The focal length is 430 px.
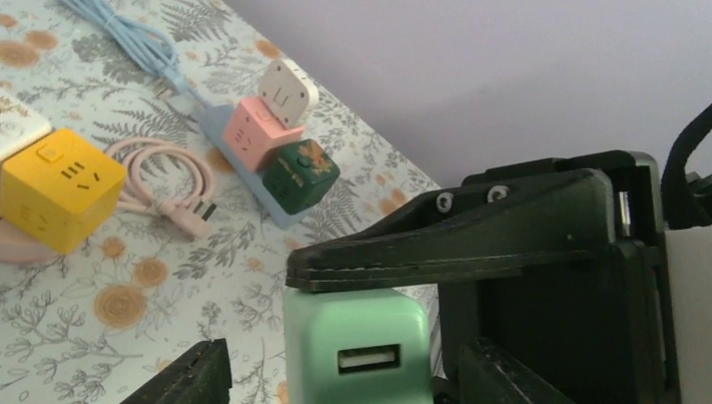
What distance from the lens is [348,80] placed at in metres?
0.78

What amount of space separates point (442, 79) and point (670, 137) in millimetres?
343

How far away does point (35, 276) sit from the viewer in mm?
327

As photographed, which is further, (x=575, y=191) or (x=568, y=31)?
(x=568, y=31)

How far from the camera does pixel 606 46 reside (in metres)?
0.62

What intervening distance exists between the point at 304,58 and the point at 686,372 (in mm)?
761

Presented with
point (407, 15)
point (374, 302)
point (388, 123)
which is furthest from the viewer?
point (388, 123)

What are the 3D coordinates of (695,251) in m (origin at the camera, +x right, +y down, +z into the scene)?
(0.090, 0.013, 0.118)

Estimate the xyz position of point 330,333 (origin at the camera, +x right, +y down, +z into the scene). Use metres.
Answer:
(-0.005, 0.024, 0.081)

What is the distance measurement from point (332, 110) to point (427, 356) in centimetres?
65.8

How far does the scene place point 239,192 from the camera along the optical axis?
49.7 centimetres

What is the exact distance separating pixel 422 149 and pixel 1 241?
63.7cm

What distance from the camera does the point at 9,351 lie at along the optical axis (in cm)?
29.0

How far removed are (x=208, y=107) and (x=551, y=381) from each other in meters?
0.52

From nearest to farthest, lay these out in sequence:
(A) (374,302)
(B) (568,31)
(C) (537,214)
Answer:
(A) (374,302)
(C) (537,214)
(B) (568,31)

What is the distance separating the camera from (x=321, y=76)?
796 millimetres

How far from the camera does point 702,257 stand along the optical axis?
4.59 inches

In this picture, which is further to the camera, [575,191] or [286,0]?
[286,0]

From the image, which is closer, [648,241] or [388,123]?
[648,241]

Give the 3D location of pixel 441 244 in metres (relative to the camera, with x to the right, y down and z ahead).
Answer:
(0.019, 0.010, 0.101)

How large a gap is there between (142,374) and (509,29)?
64.3 centimetres

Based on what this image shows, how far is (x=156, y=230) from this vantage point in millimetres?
410

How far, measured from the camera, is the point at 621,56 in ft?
2.04
